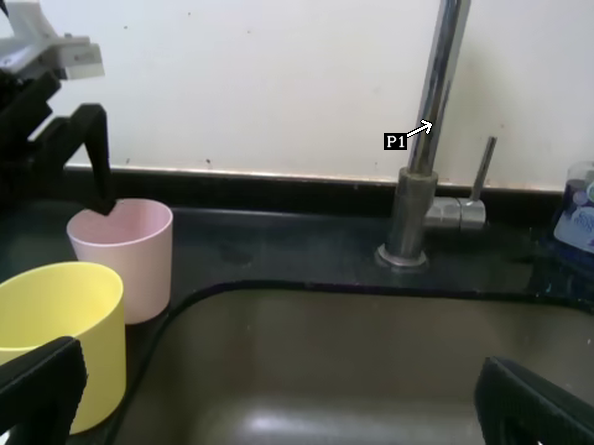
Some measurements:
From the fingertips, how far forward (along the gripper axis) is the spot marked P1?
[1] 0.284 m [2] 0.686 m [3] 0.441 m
[1]
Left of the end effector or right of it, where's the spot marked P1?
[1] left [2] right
[2]
